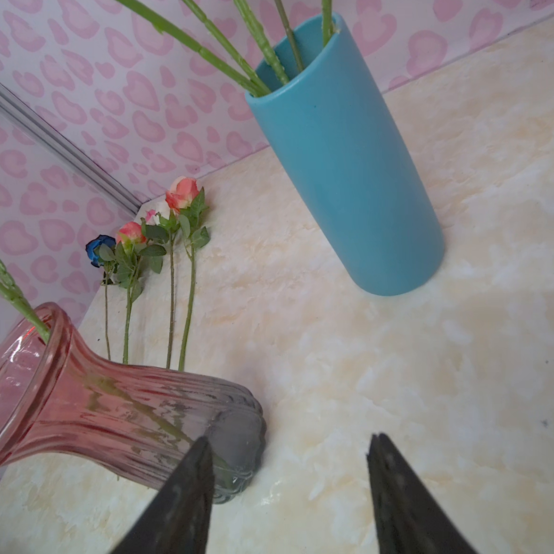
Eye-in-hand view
- What's the distance to the dark blue bloom near 104,240 from the camera position? Use metres.
- About 0.696 m
- What's the distance to the blue vase near 324,119 from the camera position? Use metres.
- About 0.186 m
- Tell me if the blue vase near 324,119 is wider than 0.12 m. Write 1 for yes and 0 for no.
- 0
- Checking: how far is the green stem near 252,22 from my camera right now? Use metres.
- About 0.203 m
- Tell me: the pink vase near 51,399 or the tall stem near 192,254, which is nearer the camera?
- The pink vase
- Find the distance between the pink vase near 51,399 and the blue vase near 324,119. Use metres.
- About 0.213 m
